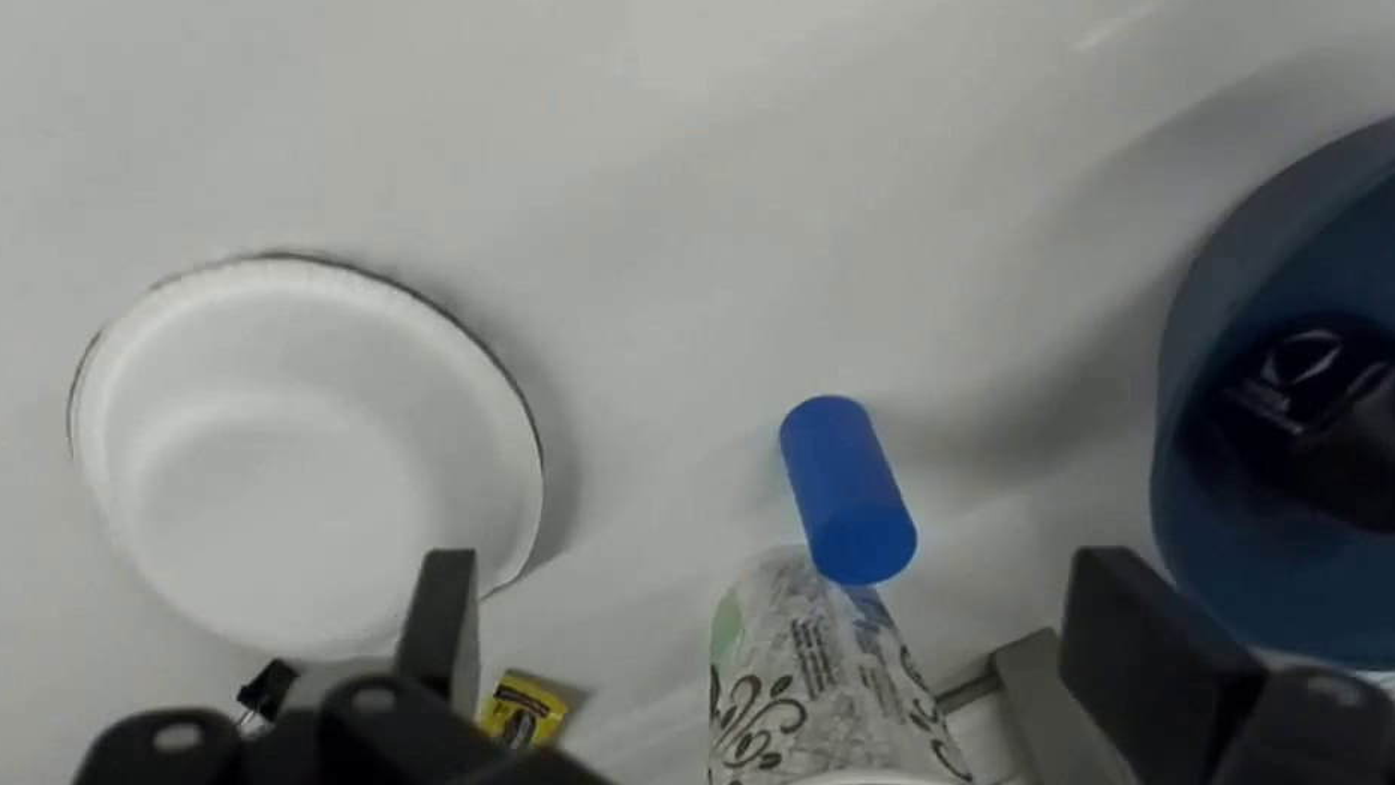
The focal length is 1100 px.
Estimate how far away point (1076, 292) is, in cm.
32.7
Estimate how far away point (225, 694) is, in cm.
43.1
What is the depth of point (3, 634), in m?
0.416
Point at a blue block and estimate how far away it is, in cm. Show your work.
Position in the image: (847, 490)
Opposite edges: (797, 510), (891, 472)
Size in pixels = sqrt((891 - 797)^2 + (510 - 472)^2) = 101 px
Physical size: about 2.9 cm
Distance from the camera = focal length * physical size / size in pixels = 1100 * 2.9 / 101 = 31.6 cm
